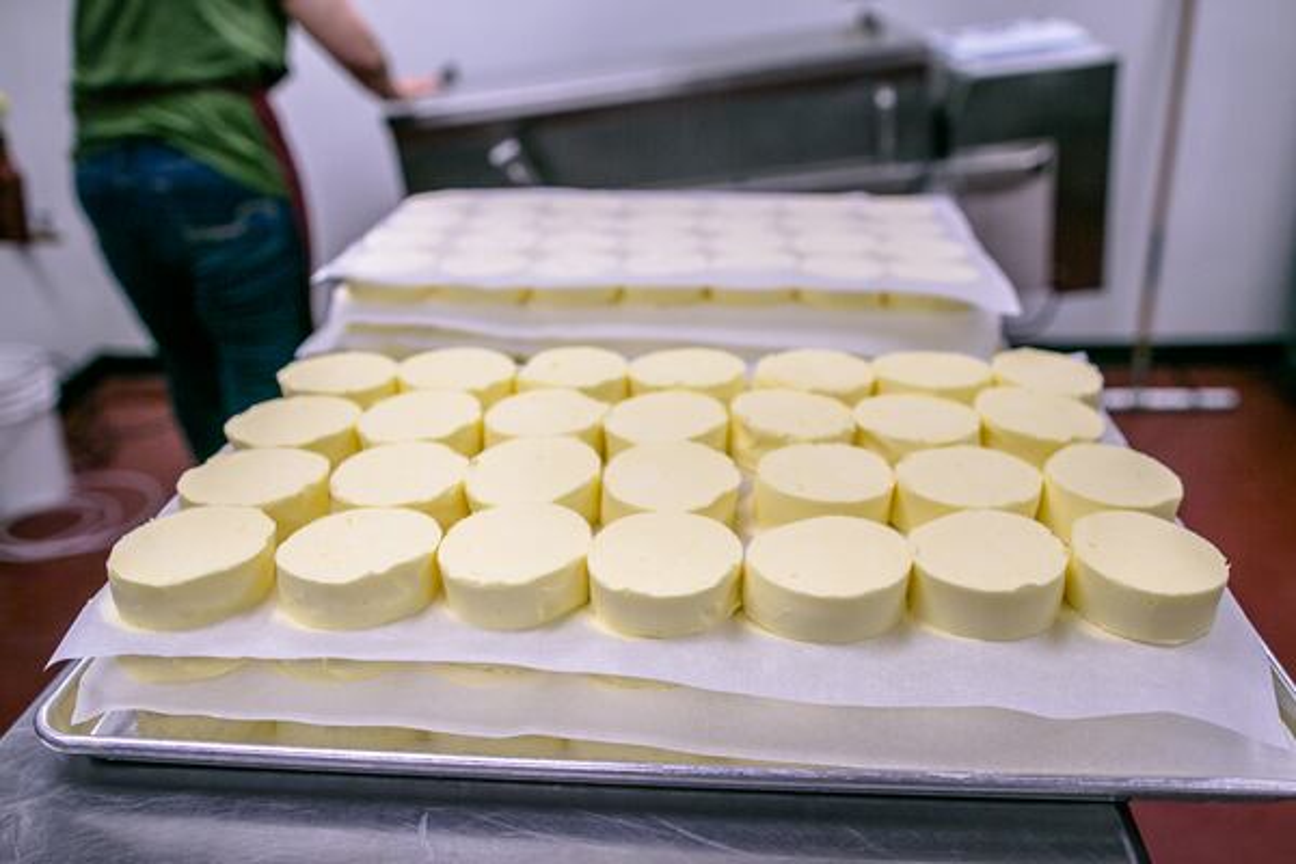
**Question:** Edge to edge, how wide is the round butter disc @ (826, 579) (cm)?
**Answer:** 8.2 cm

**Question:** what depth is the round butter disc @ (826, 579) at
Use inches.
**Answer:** 33.4 in

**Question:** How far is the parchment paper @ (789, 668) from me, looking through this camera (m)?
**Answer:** 0.834 m

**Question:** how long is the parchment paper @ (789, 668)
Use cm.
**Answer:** 58.6 cm

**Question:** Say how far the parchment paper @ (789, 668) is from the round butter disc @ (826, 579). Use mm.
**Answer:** 48 mm

